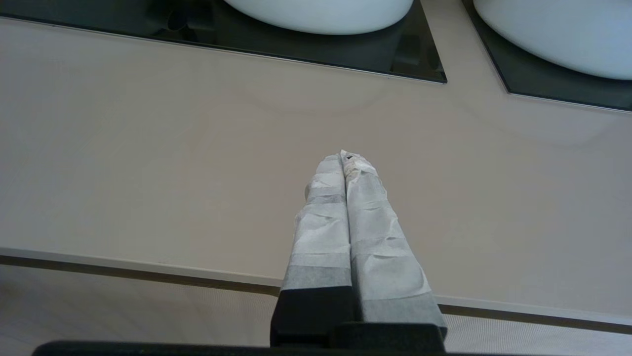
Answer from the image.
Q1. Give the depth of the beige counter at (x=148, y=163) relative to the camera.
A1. 27.7 centimetres

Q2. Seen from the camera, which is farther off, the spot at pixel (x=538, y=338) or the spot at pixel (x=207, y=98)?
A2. the spot at pixel (x=207, y=98)

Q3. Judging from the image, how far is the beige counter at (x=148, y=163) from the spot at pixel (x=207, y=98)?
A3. 9.7 centimetres

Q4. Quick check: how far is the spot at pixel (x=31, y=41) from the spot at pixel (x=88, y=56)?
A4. 7.1 centimetres

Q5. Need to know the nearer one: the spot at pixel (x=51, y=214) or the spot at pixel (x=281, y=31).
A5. the spot at pixel (x=51, y=214)

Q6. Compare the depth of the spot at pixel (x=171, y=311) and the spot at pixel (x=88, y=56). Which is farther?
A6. the spot at pixel (x=88, y=56)

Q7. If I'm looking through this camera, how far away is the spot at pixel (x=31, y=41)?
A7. 36.2 centimetres

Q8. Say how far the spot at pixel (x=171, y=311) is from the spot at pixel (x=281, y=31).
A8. 35.6 centimetres

